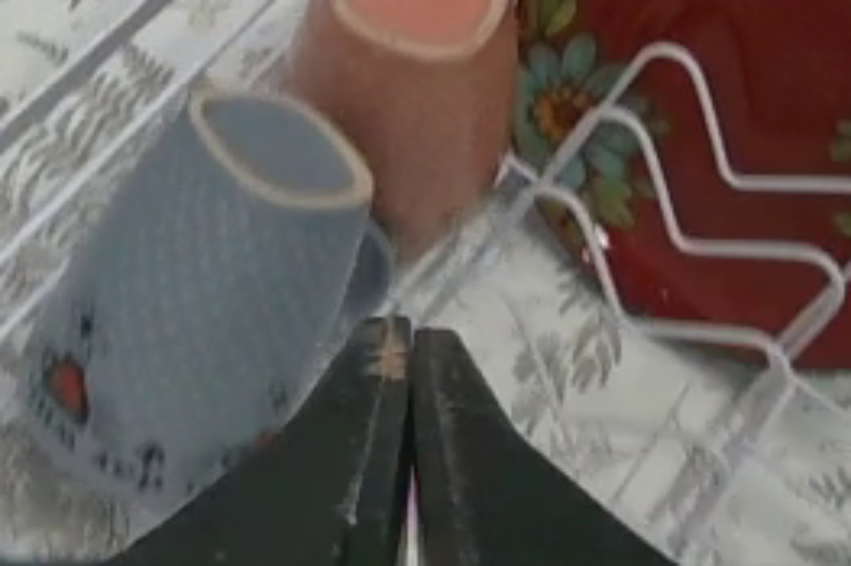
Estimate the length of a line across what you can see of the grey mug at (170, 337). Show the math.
Physical size ~ 10.2 cm
Endpoints: (65, 463), (341, 133)
Size in pixels = sqrt((341 - 65)**2 + (463 - 133)**2) = 430 px
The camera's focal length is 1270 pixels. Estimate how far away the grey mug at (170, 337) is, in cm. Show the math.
Depth = focal length * physical size / size in pixels = 1270 * 10.2 / 430 = 30.1 cm
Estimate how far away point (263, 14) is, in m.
0.428
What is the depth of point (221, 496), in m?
0.092
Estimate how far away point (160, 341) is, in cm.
28.4
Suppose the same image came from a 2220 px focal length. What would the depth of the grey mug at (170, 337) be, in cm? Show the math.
Depth = focal length * physical size / size in pixels = 2220 * 10.2 / 430 = 52.7 cm
